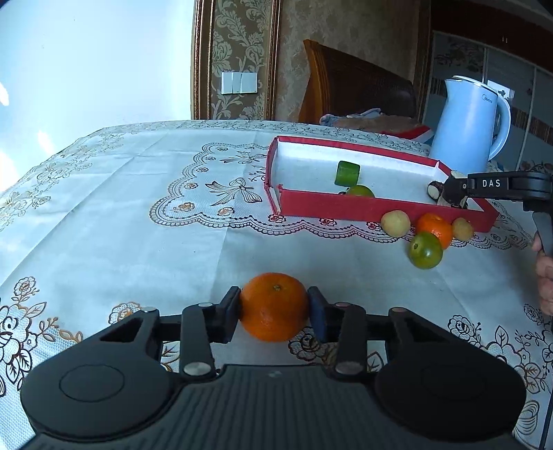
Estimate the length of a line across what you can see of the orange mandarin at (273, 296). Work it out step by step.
True size ≈ 3.8 cm
Opposite edges: (273, 342), (274, 272)
Size in the image = √((274 − 273)² + (342 − 272)²) = 70 px
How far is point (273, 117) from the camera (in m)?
1.199
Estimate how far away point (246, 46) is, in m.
0.853
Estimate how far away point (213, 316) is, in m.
0.104
